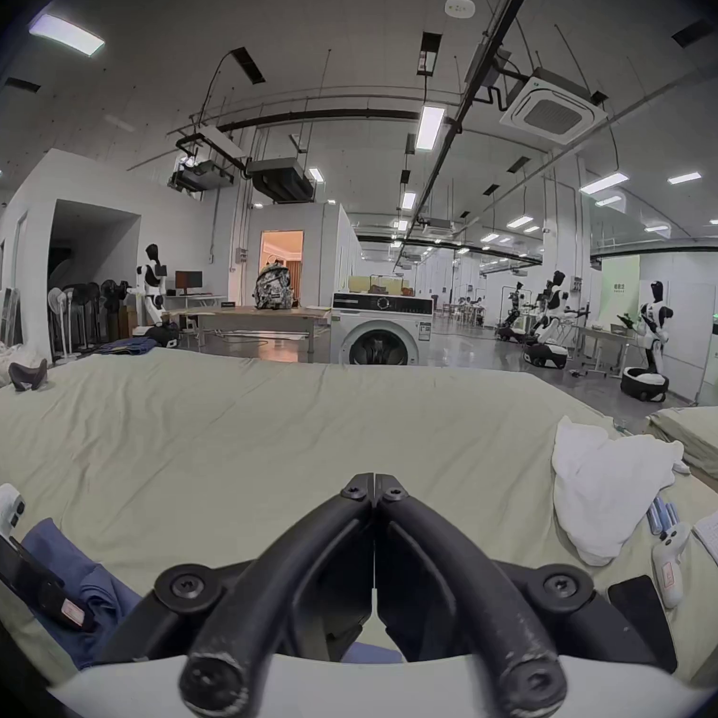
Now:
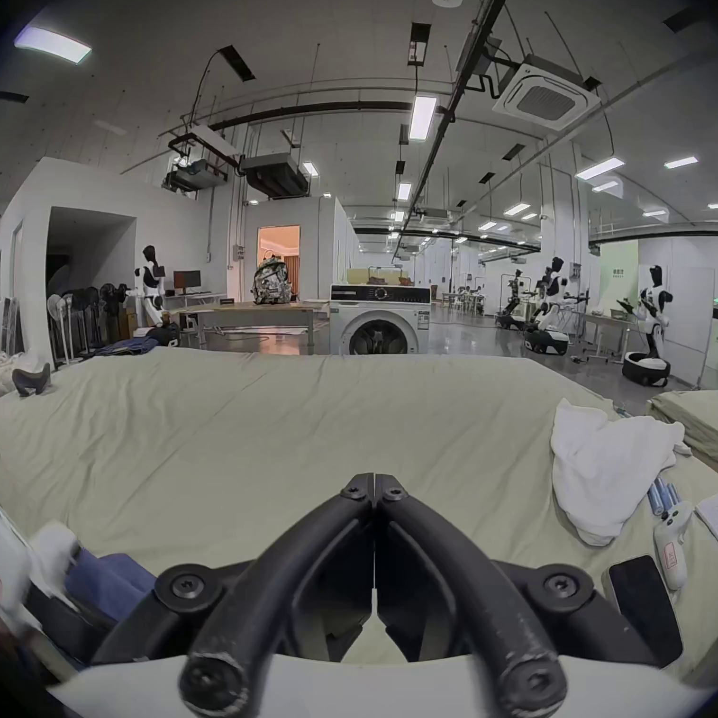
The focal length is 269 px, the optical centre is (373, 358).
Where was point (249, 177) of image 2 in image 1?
[255, 180]
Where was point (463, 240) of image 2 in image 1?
[465, 251]
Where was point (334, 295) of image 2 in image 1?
[336, 303]
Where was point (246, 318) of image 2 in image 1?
[246, 322]
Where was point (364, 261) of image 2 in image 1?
[366, 269]
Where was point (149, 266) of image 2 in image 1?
[151, 264]
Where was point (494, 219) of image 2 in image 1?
[496, 231]
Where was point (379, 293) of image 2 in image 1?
[381, 303]
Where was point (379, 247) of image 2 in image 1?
[381, 255]
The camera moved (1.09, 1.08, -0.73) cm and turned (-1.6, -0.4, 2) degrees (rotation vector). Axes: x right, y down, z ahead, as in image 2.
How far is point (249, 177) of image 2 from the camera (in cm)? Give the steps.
Same point in image 1: (255, 180)
Lens distortion: too large to triangulate
Depth ≈ 436.5 cm
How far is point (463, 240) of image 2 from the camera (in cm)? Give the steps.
Same point in image 1: (465, 251)
Lens distortion: too large to triangulate
Depth ≈ 679.8 cm
